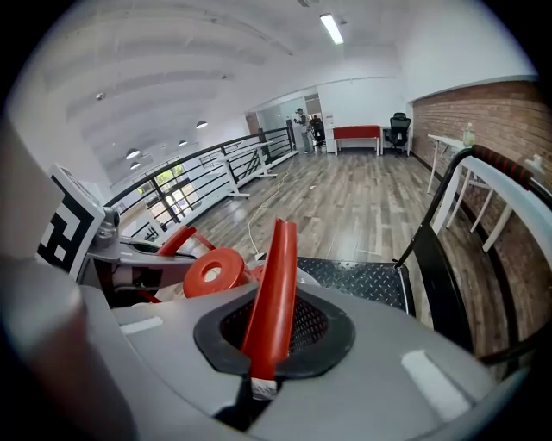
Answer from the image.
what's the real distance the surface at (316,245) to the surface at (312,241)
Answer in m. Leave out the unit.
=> 0.06
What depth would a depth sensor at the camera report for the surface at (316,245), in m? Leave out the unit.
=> 1.02
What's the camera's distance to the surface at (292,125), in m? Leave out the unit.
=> 4.16
